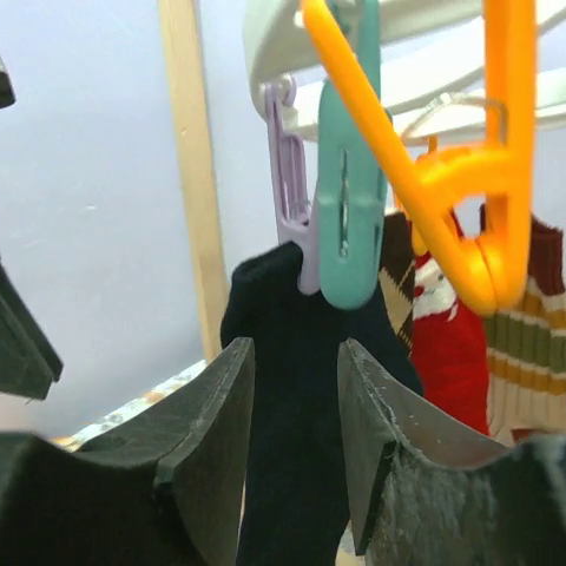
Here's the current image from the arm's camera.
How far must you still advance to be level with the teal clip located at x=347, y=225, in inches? 0.8 inches.
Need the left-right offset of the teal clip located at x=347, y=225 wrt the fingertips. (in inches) 0.6 inches right.
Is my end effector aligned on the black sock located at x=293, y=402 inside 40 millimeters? No.
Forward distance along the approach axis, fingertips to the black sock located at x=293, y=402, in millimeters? 23 millimeters.
